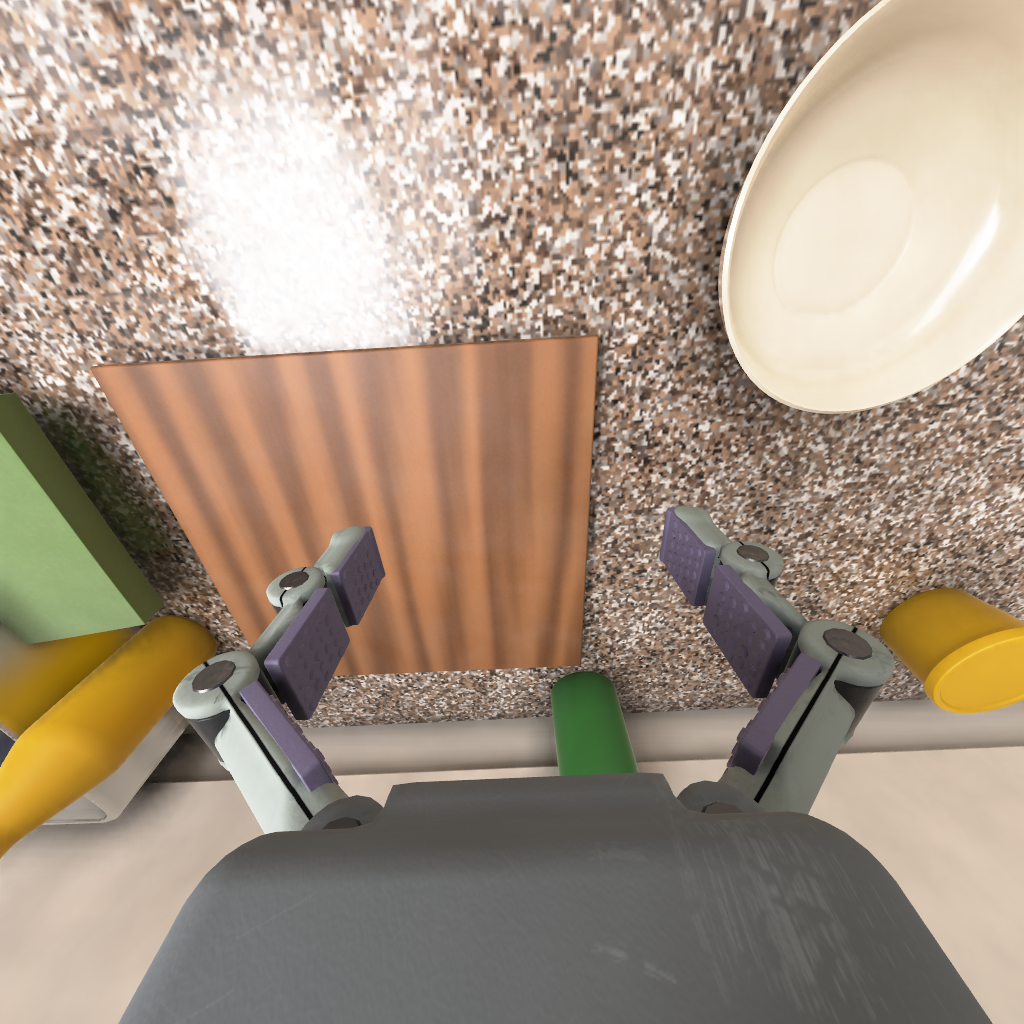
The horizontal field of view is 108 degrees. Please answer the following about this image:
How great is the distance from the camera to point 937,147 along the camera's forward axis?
197mm

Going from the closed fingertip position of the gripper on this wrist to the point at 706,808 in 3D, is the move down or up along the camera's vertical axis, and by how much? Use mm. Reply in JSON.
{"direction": "down", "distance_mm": 31}

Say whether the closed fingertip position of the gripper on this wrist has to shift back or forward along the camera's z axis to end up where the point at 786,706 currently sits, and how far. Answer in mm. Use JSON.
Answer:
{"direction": "back", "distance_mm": 73}

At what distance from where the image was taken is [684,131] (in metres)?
0.202

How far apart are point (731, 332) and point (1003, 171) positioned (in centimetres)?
16.2

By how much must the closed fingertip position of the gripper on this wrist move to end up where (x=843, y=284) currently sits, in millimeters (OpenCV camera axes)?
(205, -154, 92)

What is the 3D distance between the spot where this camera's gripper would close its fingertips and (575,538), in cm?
18.3

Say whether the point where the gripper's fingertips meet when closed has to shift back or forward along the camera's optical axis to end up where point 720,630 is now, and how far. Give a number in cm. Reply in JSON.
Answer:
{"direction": "back", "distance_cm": 3.7}

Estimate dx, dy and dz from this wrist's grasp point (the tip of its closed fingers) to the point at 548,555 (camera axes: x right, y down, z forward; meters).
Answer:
(0.029, 0.027, 0.184)

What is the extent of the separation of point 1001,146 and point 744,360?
160 millimetres

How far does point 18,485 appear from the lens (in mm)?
242

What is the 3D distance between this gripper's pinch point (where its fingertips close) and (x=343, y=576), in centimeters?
6.1

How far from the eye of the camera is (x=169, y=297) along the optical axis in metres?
0.239

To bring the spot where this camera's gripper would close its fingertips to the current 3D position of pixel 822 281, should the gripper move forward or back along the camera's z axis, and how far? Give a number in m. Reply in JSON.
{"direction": "forward", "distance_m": 0.091}

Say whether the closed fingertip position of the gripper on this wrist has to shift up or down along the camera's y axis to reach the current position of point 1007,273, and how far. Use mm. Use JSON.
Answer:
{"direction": "up", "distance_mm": 144}

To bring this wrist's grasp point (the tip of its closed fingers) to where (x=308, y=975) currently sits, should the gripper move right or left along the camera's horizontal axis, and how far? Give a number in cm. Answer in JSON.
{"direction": "left", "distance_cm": 2.1}

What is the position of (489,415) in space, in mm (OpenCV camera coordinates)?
(-16, -69, 263)

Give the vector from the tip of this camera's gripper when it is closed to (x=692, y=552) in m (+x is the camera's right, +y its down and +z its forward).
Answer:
(0.053, 0.002, -0.025)

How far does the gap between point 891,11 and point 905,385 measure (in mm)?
169

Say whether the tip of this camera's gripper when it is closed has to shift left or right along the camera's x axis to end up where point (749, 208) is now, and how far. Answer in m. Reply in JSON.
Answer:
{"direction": "right", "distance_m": 0.129}
